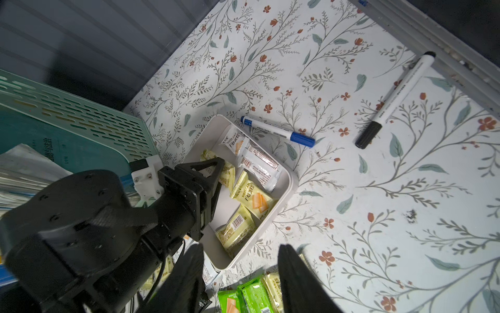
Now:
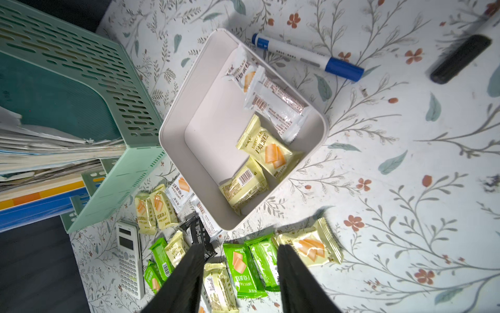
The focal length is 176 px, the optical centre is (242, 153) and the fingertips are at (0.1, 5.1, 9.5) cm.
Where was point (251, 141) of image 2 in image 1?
[242, 191]
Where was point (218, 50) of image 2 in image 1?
[216, 127]
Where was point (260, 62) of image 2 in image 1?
[245, 135]
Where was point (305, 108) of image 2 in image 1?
[278, 165]
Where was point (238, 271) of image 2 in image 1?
out of view
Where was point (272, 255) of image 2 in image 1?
[261, 296]
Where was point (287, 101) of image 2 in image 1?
[266, 160]
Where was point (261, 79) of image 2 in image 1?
[247, 146]
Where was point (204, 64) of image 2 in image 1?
[206, 135]
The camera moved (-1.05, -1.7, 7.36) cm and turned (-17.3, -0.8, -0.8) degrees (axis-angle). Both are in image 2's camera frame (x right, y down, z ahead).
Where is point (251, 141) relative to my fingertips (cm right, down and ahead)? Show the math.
In image 1: (242, 191)
Lens distortion: small
With the camera's turn undone = (242, 191) rotated by (17.3, 0.8, 0.8) degrees = (244, 137)
Shift in x = 244 - 251 = -7 px, too small to triangulate
Estimated depth ~ 24.8 cm
Right of the camera = (x - centre x) * depth / focal length = (251 - 242) * 24.8 / 176 = 1.3 cm
Down from the camera = (y - centre y) * depth / focal length = (141 - 153) * 24.8 / 176 = -1.7 cm
From the fingertips = (right, down, depth) - fingertips = (1.3, -1.7, 24.8) - (0.1, 5.1, 9.5) = (1.2, -6.8, 15.3) cm
Would the fingertips close on that exact spot? no
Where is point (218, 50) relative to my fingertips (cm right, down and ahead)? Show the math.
In image 1: (216, 127)
Lens distortion: small, but non-square pixels can throw off triangulation
Estimated depth ~ 24.6 cm
Right of the camera ~ -3.3 cm
Down from the camera ~ -13.4 cm
From the fingertips = (right, down, depth) - fingertips = (-3.3, -13.4, 24.6) - (0.1, 5.1, 9.5) = (-3.4, -18.5, 15.1) cm
Would the fingertips close on that exact spot? no
